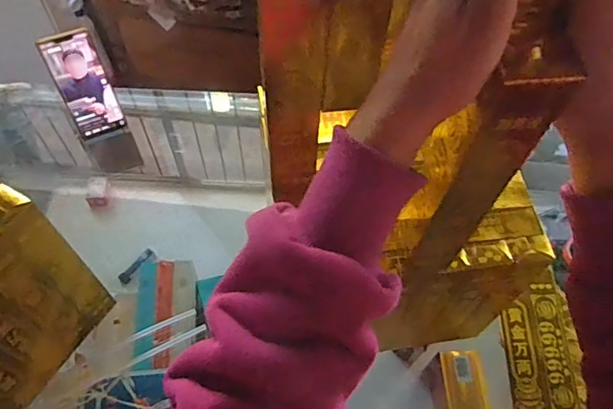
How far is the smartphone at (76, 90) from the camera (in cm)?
74.2
